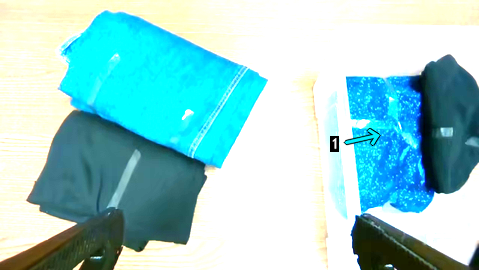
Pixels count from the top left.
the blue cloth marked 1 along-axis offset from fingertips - 10 inches
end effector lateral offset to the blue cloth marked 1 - 8 inches right
